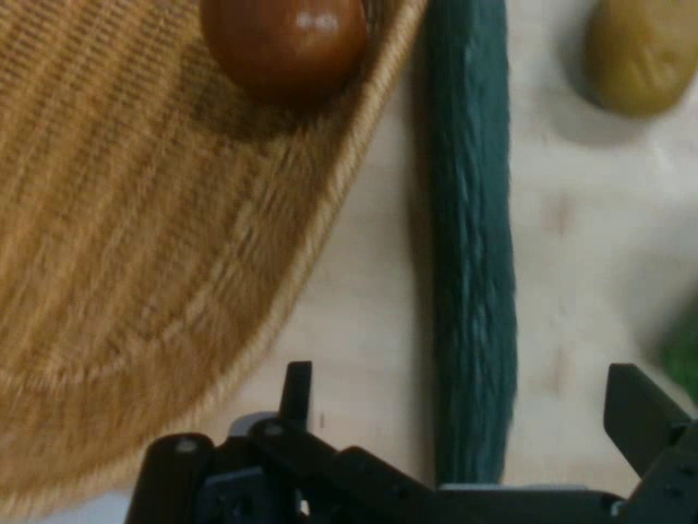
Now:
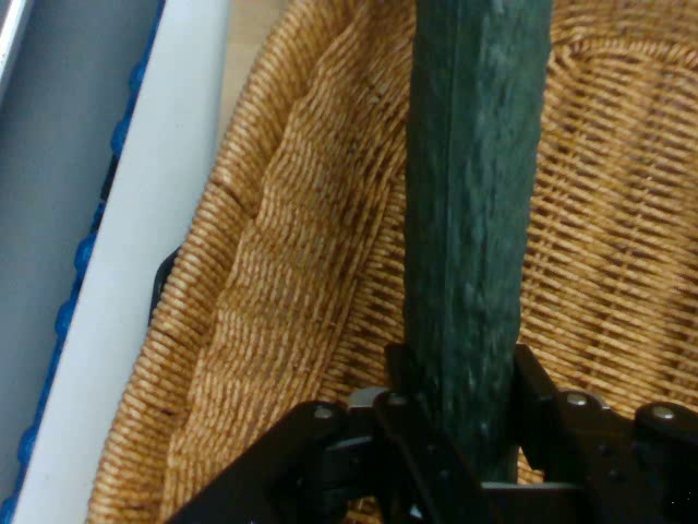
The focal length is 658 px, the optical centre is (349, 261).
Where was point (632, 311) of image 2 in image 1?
[157, 52]
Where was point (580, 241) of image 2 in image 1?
out of view
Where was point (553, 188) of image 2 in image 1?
out of view
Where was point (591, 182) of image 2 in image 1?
out of view
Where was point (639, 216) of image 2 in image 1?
out of view
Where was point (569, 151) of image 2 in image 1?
out of view
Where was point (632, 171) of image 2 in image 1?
out of view
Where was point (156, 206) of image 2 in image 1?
out of view
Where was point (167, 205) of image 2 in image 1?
out of view
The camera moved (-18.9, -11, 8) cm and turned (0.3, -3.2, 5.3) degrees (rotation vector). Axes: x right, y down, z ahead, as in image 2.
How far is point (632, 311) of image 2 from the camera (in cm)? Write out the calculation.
In image 1: (157, 52)
Lens distortion: small
Corrected for the turn = (157, 52) rotated by (-0.3, 3.2, -5.3) degrees = (179, 76)
Shift in x = 179 − 632 = -453 px
Pixels from centre = 179 − 349 = -170 px
Depth = (focal length × move right − pixels from centre × move ahead) ÷ shift = (658 × (-18.9) − (-170) × 8) ÷ (-453) = (-12436.2 − (-1360)) ÷ (-453) = -11076.2 ÷ (-453) = 24.5 cm
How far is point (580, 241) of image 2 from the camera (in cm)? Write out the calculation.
In image 1: out of view, so can't triangulate
Depth by eye ≈ 25.2 cm
